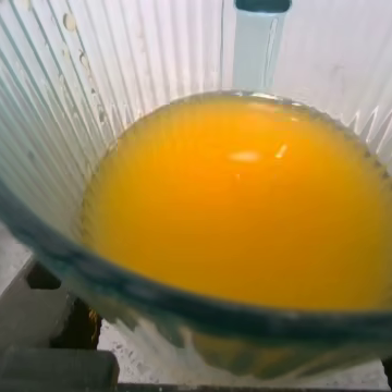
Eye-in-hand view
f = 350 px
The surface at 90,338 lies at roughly 3.3 inches from the camera.
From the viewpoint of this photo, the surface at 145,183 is 4.9 inches away.
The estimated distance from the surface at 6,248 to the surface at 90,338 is 6.9 inches.
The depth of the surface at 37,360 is 2.5 inches.
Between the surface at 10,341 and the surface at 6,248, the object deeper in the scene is the surface at 6,248.
